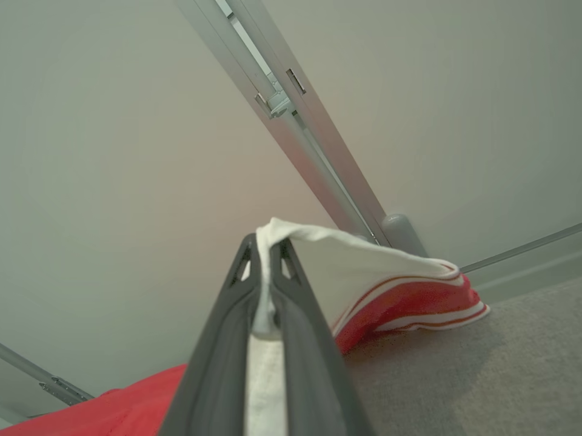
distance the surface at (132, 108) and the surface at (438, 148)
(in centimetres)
36.3 cm
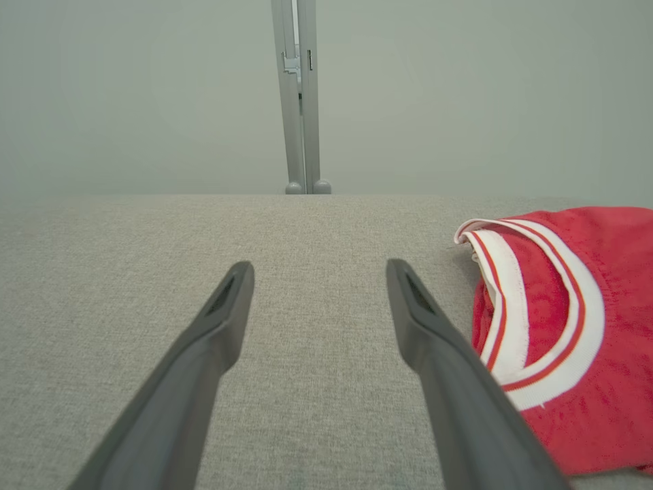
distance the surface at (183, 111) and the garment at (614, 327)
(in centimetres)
68.3 cm
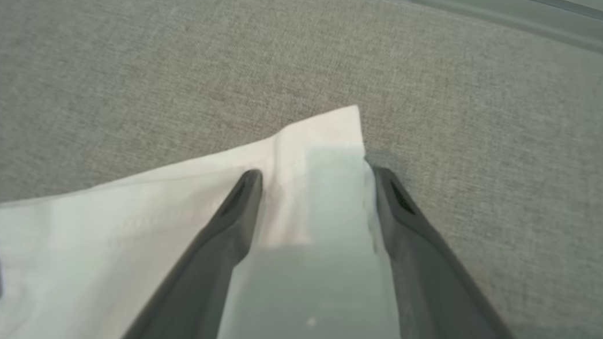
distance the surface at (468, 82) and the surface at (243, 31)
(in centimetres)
9.9 cm
